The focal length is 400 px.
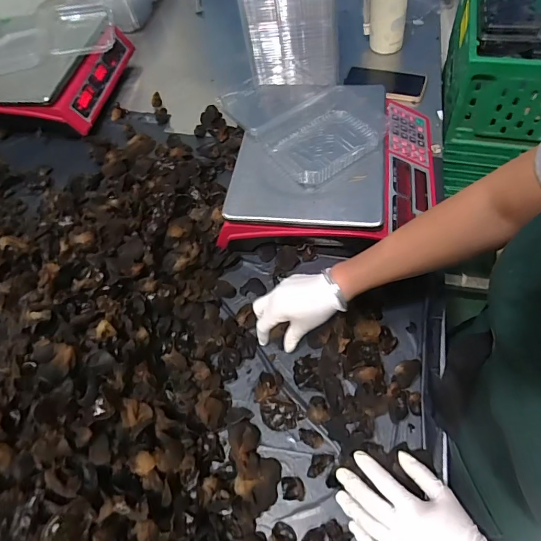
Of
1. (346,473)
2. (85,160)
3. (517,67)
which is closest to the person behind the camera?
(346,473)

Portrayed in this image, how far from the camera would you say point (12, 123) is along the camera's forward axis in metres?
0.884

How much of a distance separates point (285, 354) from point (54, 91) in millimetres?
650

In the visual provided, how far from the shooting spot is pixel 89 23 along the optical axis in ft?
2.920

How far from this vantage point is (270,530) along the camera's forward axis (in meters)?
0.466

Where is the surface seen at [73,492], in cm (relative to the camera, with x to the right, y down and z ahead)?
(-19.1, 21.6, 42.9)

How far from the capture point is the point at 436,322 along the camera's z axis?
21.05 inches

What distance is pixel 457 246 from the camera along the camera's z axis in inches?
16.35

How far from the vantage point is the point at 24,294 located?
592mm

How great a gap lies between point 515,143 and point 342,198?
0.448 meters

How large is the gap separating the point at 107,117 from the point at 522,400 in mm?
879

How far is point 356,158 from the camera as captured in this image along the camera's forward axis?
0.561 meters

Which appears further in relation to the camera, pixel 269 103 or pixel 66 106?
pixel 66 106

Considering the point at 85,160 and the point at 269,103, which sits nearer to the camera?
the point at 269,103

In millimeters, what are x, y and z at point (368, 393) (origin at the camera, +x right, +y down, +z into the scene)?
(124, 151, 499)

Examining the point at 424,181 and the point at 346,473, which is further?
the point at 424,181

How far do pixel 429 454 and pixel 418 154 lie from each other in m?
0.442

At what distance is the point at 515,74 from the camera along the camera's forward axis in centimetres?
60.2

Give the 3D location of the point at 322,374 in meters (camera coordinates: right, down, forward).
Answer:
(0.069, 0.131, 0.517)

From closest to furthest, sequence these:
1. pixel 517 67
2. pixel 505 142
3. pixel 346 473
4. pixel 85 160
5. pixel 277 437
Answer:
pixel 346 473 → pixel 277 437 → pixel 517 67 → pixel 505 142 → pixel 85 160

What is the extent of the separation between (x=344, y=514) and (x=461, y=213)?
35.7cm

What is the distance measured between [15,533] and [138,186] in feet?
1.554

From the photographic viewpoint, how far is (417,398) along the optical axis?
1.606 feet
